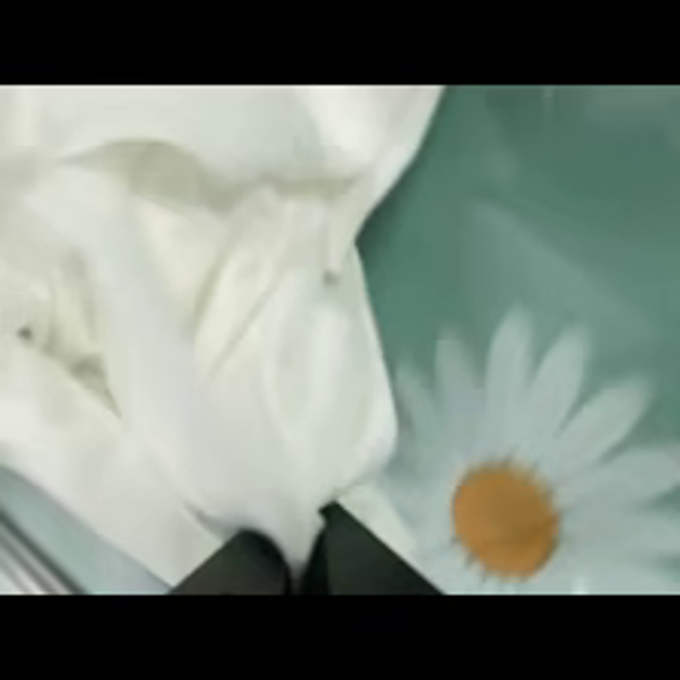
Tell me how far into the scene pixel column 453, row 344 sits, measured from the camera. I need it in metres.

Along the camera's viewing axis, pixel column 453, row 344 is 0.231 metres out.

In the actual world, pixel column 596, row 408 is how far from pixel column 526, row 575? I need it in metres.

Between pixel column 596, row 408 and pixel column 526, row 575, the distance is 0.064 metres.

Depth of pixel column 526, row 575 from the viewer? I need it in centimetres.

Along the camera's viewing axis, pixel column 526, row 575 is 23.3 centimetres out.

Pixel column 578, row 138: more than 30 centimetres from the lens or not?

No

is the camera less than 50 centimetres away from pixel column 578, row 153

Yes

